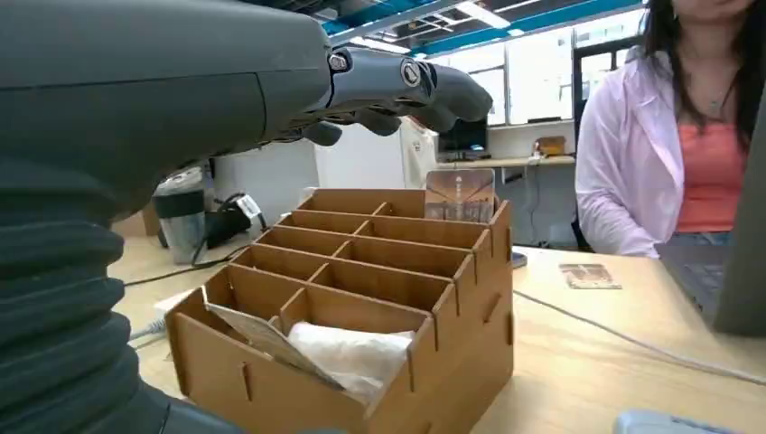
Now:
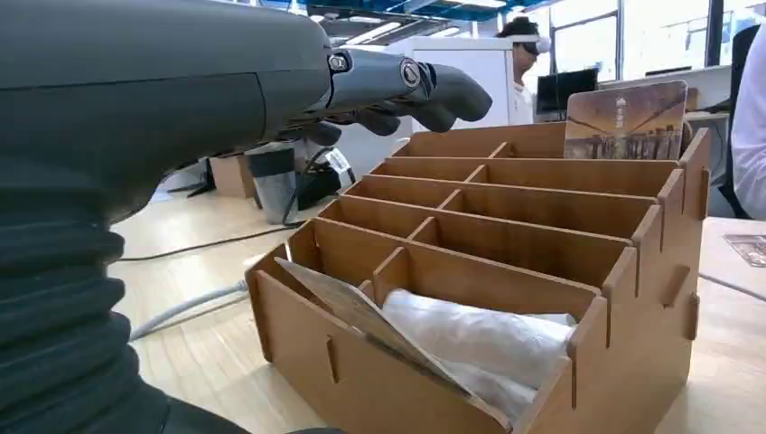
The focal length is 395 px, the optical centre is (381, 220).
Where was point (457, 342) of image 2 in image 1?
[341, 357]
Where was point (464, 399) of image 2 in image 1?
[341, 392]
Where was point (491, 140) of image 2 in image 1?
[376, 199]
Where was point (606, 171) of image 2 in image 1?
[446, 229]
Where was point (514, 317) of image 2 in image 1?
[378, 336]
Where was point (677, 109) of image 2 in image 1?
[490, 187]
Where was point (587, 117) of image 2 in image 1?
[439, 188]
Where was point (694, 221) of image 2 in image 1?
[502, 262]
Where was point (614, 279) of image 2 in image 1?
[439, 305]
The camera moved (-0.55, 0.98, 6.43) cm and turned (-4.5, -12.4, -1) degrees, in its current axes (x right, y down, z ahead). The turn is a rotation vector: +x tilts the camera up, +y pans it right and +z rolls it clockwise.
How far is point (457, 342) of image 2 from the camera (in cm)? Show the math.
Match in image 1: (341, 357)
Lens distortion: small
With the camera's turn undone = (341, 357) rotated by (4.5, 12.4, 1) degrees = (425, 323)
Disparity in x = 425 − 457 = -32 px
Pixels from centre = 425 − 381 = 44 px
Depth = (focal length × move right − pixels from centre × move ahead) ÷ disparity = (395 × (-0.55) − 44 × 6.43) ÷ (-32) = (-217.25 − 282.92) ÷ (-32) = -500.17 ÷ (-32) = 15.6 cm
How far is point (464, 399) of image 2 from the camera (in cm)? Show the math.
Match in image 1: (341, 392)
Lens distortion: small
With the camera's turn undone = (341, 392) rotated by (4.5, 12.4, 1) degrees = (424, 356)
Disparity in y = 356 − 399 = -43 px
Pixels from centre = 356 − 220 = 136 px
Depth = (focal length × move down − pixels from centre × move ahead) ÷ disparity = (395 × 0.98 − 136 × 6.43) ÷ (-43) = (387.1 − 874.48) ÷ (-43) = -487.38 ÷ (-43) = 11.3 cm
